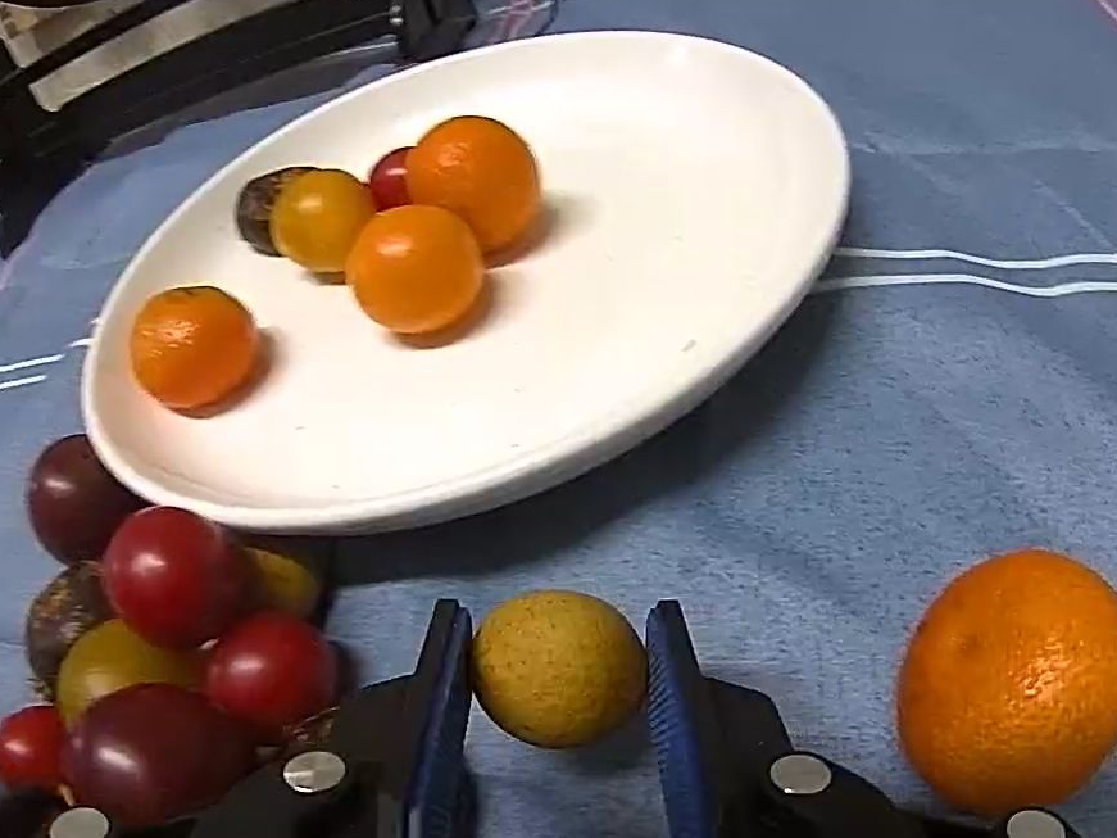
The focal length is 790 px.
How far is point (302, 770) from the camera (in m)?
0.08
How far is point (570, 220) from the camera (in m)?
0.26
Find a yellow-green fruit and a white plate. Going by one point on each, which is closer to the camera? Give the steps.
Yellow-green fruit: at (558, 665), depth ≈ 11.2 cm
White plate: at (694, 167), depth ≈ 25.9 cm
Compare the depths: 11.2 < 25.9
Closer to the camera: yellow-green fruit
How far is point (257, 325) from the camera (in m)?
0.24
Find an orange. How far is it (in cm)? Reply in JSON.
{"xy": [1021, 665], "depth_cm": 9.8}
